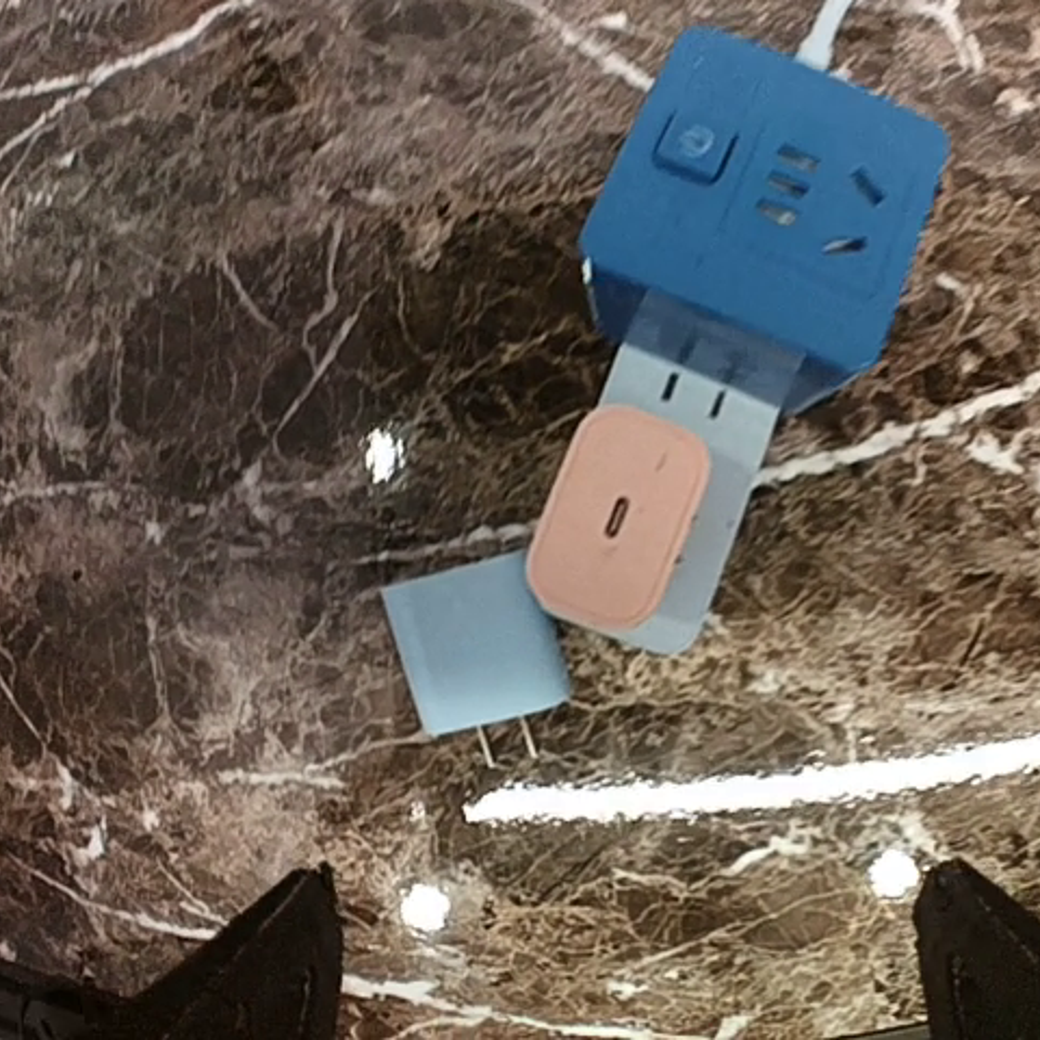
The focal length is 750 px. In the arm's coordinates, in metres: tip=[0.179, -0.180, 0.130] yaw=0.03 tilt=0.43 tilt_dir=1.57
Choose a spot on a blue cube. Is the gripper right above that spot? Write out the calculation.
Blue cube: pixel (761, 211)
Where the gripper would land: (628, 709)
Gap right in the image ≈ 0.025 m
Gap up in the image ≈ 0.111 m
Image right, in the arm's axes = (cos(yaw), sin(yaw)) = (cos(0.03), sin(0.03)) = (1.000, 0.030)
Image up, in the arm's axes = (-sin(yaw), cos(yaw)) = (-0.030, 1.000)
Move = gap right × image right + gap up × image up = 0.025 × (1.000, 0.030) + 0.111 × (-0.030, 1.000) = (0.022, 0.112) m
Target = tip + move = (0.179, -0.180) + (0.022, 0.112) = (0.201, -0.068) m
Distance to move = √(0.022² + 0.112²) = 0.114 m
Lined up (within 0.02 m)? 0.114 ≥ 0.02, so no
